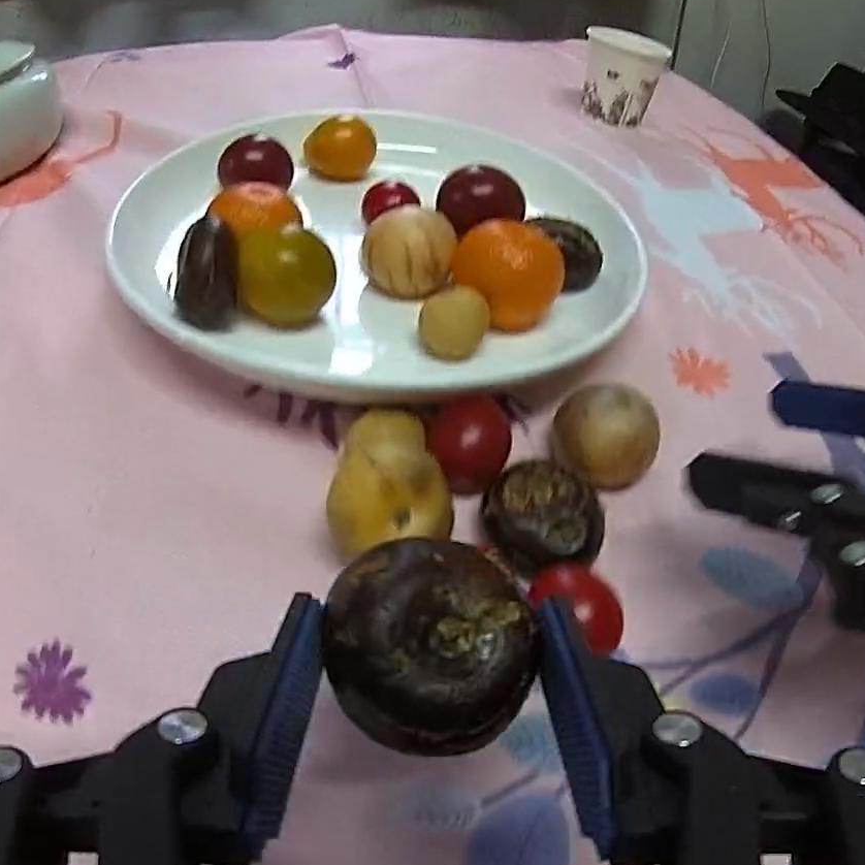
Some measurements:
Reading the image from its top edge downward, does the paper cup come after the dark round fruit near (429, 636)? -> no
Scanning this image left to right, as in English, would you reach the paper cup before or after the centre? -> after
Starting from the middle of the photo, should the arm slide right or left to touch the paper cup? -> right
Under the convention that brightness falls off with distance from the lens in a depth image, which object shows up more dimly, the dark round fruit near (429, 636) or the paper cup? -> the paper cup
